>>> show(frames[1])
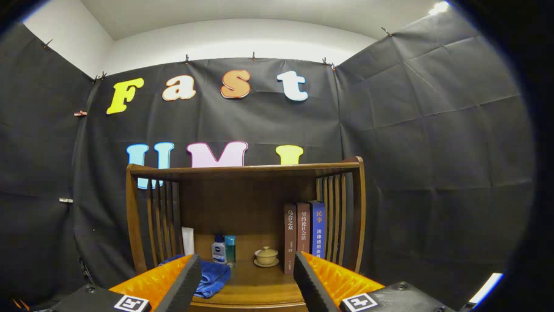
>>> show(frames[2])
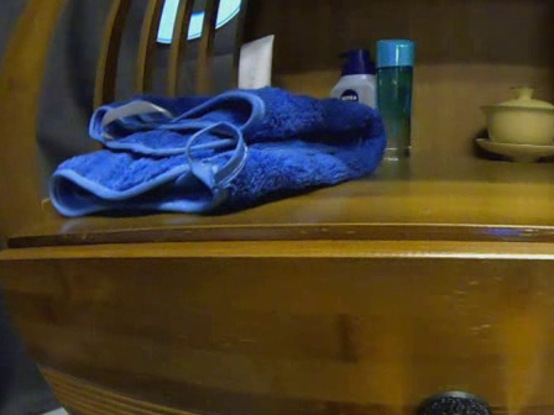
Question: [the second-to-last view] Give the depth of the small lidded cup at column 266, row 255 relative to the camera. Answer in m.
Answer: 0.596 m

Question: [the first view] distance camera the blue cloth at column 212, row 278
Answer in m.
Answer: 0.405 m

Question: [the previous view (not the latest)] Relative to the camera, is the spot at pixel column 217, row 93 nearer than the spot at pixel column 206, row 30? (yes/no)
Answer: Yes

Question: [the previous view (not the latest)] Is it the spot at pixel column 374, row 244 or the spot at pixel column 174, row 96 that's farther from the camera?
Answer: The spot at pixel column 174, row 96

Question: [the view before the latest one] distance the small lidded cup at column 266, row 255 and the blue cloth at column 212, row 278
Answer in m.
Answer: 0.232 m

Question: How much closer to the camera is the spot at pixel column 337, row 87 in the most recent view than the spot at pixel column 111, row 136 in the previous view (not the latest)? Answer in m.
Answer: 0.546 m

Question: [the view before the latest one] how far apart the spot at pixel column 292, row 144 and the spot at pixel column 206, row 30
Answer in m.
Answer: 1.485 m

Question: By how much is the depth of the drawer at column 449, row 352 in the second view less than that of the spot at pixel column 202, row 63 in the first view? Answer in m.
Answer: 1.162 m

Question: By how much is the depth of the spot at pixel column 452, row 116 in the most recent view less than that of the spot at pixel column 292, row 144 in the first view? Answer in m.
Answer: 0.758 m

